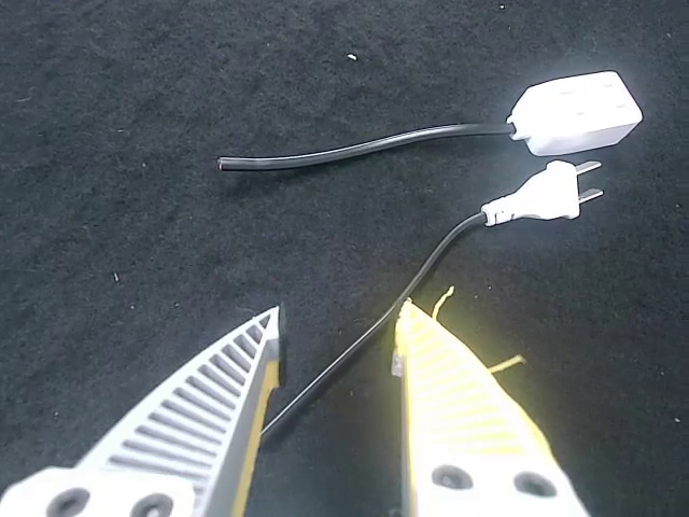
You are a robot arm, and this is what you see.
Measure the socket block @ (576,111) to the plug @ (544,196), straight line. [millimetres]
Around 44 mm, point to point.
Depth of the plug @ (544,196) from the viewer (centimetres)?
19.5 cm or so.
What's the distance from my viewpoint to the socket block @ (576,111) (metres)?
Looks like 0.207 m.
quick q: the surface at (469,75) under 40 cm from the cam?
Yes
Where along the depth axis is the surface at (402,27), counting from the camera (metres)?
0.239 m from the camera.
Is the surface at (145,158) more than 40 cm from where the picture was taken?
No
